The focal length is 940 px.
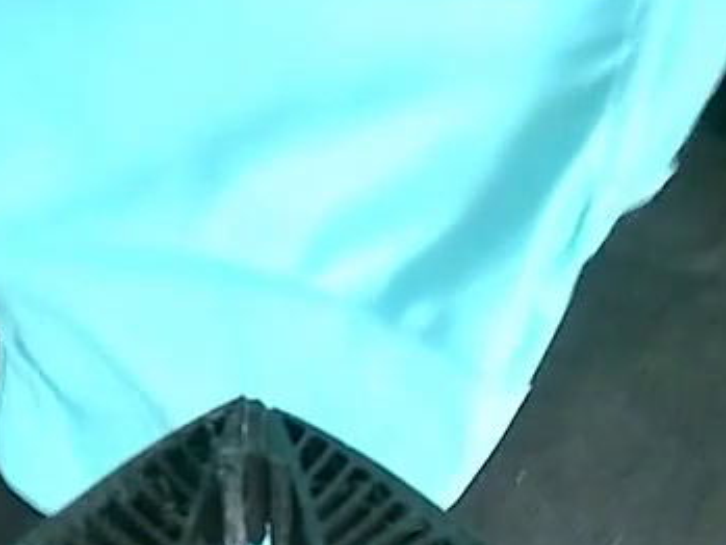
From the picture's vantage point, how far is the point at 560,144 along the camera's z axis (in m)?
0.251

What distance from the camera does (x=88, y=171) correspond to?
0.240 meters

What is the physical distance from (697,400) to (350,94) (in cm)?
13.0

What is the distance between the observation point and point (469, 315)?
0.832ft

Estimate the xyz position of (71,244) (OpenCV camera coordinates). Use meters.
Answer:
(-0.076, -0.007, 0.242)

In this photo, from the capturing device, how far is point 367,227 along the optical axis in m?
0.251

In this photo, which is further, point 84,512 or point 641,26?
point 641,26

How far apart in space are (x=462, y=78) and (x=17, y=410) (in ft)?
0.486

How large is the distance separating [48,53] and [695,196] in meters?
0.177

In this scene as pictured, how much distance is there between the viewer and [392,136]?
249mm

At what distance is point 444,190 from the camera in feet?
0.828

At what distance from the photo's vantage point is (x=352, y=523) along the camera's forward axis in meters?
0.106

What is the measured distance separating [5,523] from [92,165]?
0.330 ft

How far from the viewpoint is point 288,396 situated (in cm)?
25.4

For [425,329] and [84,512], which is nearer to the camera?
[84,512]

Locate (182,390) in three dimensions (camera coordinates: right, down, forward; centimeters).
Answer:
(-4.9, 3.2, 25.0)

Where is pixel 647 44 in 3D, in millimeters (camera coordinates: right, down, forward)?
(75, -60, 252)

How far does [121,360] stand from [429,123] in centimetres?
10.3

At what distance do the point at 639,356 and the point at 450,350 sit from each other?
0.055m

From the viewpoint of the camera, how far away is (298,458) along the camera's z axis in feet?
0.395
